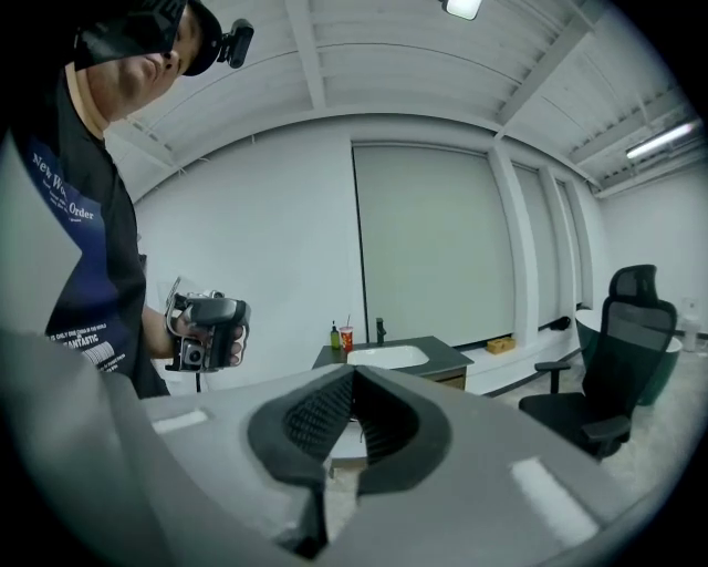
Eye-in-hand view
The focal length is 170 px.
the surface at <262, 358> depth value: 1.17m
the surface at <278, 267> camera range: 1.18m
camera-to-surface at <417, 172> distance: 1.34m
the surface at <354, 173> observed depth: 1.32m
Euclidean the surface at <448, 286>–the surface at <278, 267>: 1.37m
